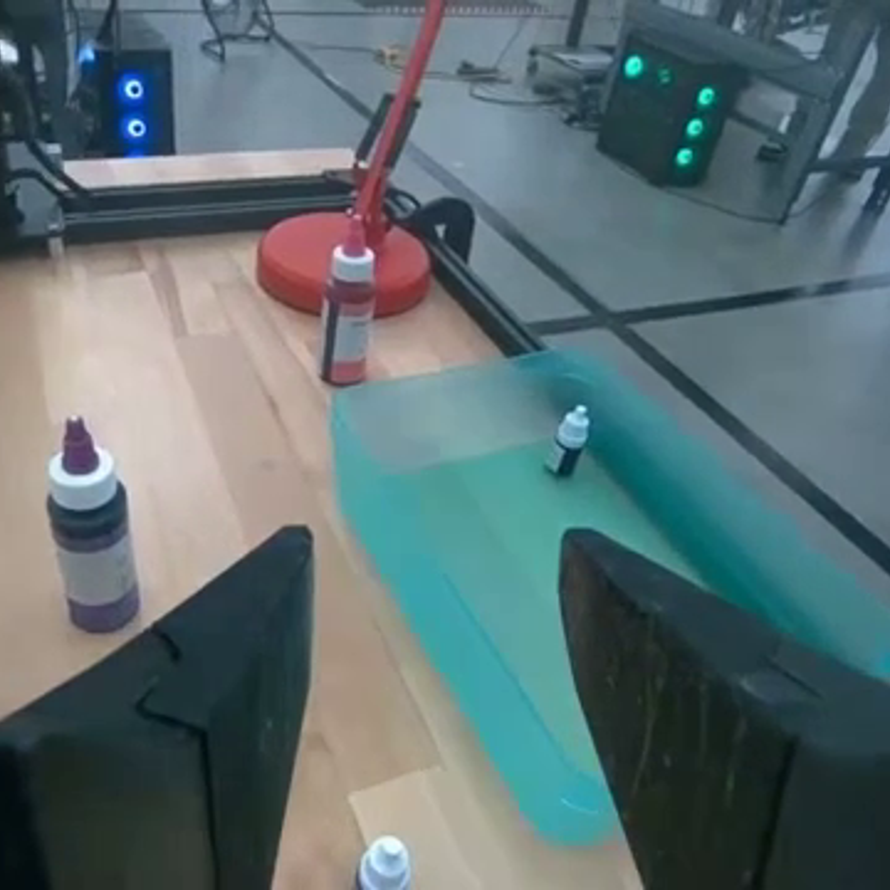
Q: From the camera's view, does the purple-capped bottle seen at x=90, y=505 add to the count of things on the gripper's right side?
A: no
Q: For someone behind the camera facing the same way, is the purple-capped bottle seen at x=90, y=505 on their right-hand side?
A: no
